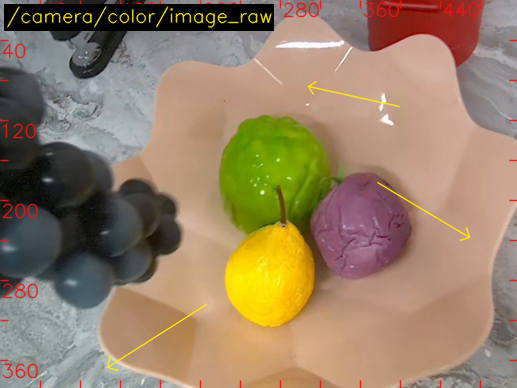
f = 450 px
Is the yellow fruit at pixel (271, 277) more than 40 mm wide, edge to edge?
Yep.
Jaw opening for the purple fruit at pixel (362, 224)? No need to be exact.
I'd say 55 mm.
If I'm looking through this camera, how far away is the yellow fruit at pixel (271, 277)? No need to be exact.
245 mm from the camera.
